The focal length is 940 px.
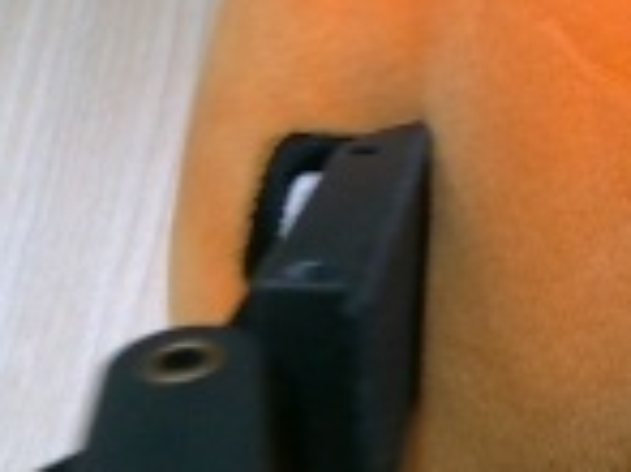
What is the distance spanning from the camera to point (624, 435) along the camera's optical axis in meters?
0.075

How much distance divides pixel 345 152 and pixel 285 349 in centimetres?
2.4

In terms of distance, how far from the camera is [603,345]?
75mm

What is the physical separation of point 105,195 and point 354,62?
0.112 m

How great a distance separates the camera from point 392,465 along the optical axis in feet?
0.255

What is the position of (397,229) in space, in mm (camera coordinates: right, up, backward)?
(7, 0, -76)

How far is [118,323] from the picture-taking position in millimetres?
185

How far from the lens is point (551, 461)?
0.077 meters

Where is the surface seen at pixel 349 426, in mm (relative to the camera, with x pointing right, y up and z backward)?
(3, -14, -70)

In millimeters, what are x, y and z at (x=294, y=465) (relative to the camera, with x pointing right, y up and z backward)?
(-1, -17, -72)

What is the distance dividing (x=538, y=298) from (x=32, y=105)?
0.152 m

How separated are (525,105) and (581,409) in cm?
2.6

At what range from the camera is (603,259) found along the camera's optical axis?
7.6 centimetres

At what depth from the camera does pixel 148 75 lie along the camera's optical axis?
8.35 inches

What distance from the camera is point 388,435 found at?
7.6 centimetres

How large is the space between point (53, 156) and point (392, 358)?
14.0cm

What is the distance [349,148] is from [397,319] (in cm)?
1.9

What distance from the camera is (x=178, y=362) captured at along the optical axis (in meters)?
0.070
